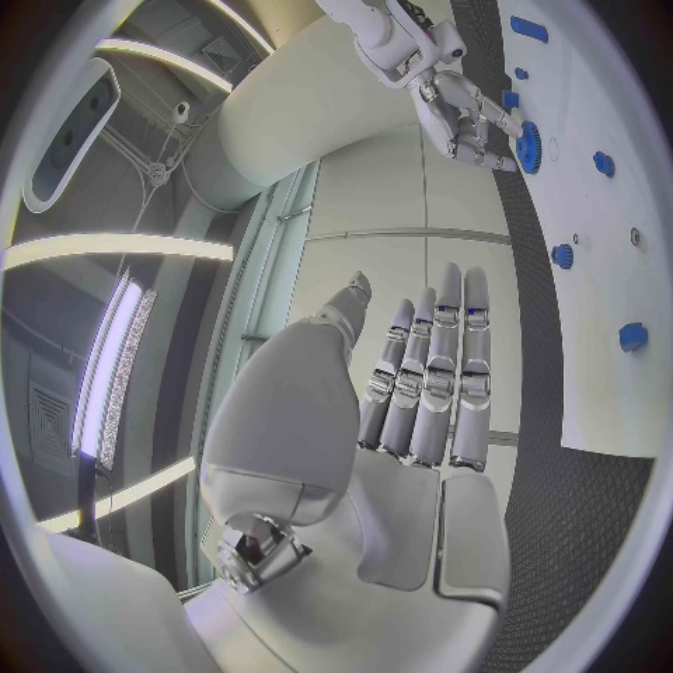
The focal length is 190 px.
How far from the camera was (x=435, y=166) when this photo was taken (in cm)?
112.6

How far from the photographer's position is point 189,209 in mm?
1323

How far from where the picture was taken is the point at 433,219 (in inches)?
41.50

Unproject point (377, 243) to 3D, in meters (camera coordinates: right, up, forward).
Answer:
(0.245, 0.497, 1.182)

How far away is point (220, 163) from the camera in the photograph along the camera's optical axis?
1.14 metres

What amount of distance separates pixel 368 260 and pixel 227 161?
1324 millimetres

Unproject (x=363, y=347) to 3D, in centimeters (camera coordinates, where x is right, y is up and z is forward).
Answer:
(13.0, -3.9, 105.9)

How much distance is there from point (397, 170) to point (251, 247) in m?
1.38

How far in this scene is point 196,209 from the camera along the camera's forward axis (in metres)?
1.39

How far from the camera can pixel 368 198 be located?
1.30 m

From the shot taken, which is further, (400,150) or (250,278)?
(250,278)

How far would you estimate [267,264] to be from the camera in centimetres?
176.5

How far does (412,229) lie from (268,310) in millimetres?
1286

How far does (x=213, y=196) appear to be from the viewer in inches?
54.51

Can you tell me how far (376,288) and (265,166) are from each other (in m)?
1.23

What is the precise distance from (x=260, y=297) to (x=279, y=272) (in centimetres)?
27.1

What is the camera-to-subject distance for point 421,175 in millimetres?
1149

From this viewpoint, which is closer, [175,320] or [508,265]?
[508,265]

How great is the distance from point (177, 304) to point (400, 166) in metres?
2.14

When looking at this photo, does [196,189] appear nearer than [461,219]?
No

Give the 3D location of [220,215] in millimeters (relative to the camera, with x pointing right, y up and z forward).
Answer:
(-1256, 1034, 1627)
